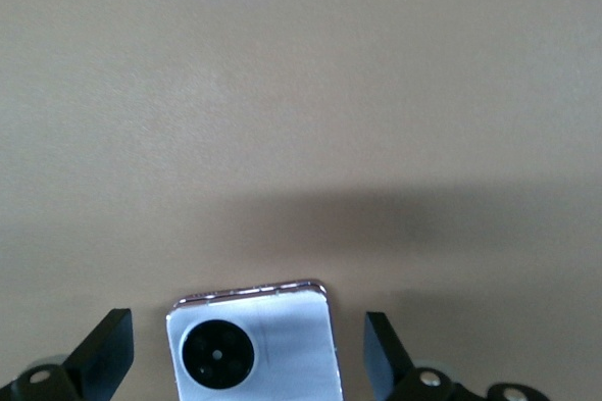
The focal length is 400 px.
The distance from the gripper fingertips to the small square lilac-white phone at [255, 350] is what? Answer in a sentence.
The gap from the gripper tips to the small square lilac-white phone at [255, 350] is around 2.1 centimeters.
